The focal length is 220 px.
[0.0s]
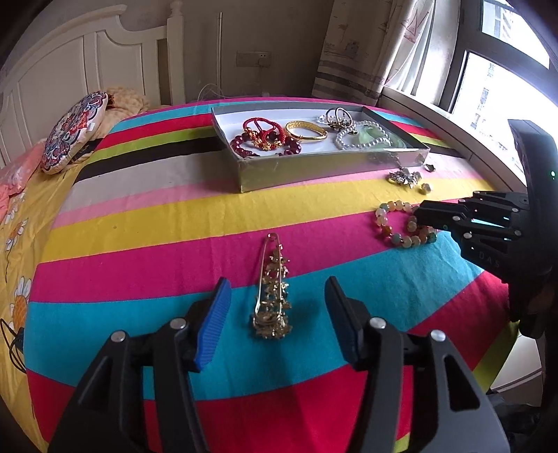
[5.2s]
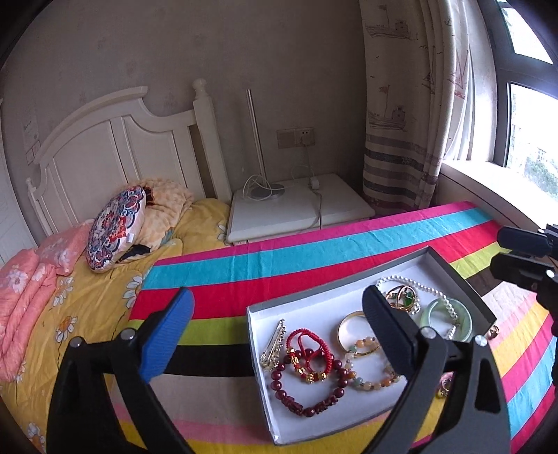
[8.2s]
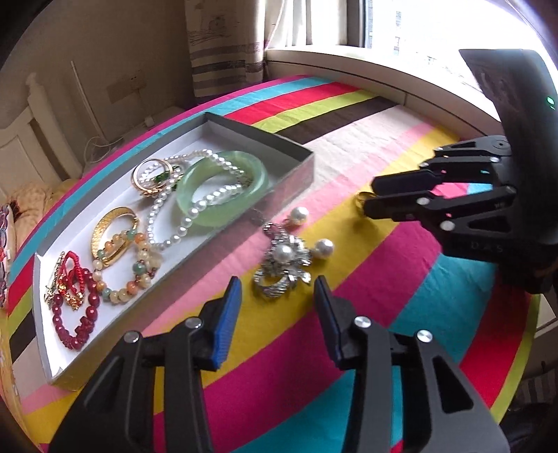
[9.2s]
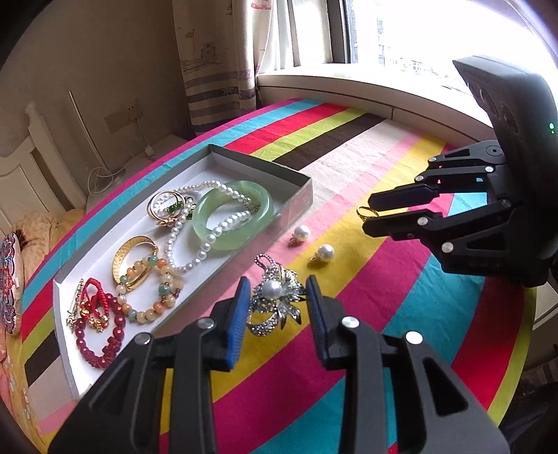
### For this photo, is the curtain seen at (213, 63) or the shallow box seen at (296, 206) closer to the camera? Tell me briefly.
Pretty sure it's the shallow box.

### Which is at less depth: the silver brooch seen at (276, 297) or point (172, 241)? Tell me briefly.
It looks like the silver brooch seen at (276, 297) is nearer.

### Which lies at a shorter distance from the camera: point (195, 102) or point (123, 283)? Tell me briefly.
That would be point (123, 283).

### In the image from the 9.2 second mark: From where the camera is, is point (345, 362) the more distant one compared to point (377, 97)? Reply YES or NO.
NO

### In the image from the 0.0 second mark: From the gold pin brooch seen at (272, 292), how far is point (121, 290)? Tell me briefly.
Roughly 105 mm.

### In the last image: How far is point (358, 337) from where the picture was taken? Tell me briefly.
It's 67 mm away.

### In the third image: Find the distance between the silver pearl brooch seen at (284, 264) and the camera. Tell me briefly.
Maybe 133 mm.

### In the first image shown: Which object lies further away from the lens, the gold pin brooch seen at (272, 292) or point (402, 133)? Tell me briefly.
Point (402, 133).

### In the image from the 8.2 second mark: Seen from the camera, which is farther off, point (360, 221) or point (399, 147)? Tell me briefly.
I think point (399, 147).

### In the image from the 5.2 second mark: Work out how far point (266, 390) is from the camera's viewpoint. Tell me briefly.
I'd say 180 mm.

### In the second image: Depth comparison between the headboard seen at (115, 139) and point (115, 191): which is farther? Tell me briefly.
Point (115, 191) is further.

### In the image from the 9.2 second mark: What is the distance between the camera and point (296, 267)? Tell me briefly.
Its depth is about 167 mm.

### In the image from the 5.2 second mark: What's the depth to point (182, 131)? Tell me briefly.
Its depth is about 806 mm.

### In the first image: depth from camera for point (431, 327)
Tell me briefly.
Depth: 115 mm.

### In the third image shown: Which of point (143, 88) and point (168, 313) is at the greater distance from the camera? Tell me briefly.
Point (143, 88) is more distant.

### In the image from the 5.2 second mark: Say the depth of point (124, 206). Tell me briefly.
Maybe 632 mm.

